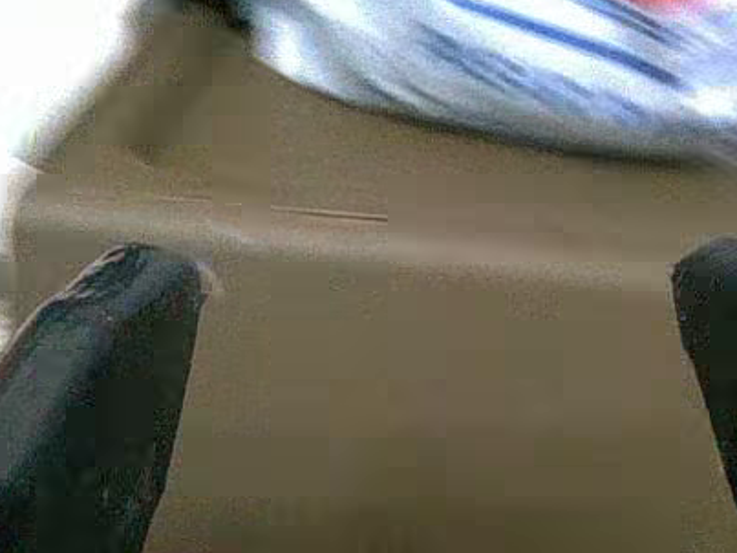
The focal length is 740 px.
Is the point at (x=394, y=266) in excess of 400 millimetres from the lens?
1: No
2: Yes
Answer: 1
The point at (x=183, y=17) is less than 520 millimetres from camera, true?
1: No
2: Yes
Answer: 2
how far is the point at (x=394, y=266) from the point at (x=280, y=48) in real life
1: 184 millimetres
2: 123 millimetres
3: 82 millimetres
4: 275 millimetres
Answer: 2
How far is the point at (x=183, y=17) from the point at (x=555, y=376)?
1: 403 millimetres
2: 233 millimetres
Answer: 2
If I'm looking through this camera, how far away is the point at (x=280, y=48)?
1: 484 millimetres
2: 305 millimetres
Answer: 2
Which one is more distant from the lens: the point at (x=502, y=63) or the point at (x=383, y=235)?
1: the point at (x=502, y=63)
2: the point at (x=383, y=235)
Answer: 1
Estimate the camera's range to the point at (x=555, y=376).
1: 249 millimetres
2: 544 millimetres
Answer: 1
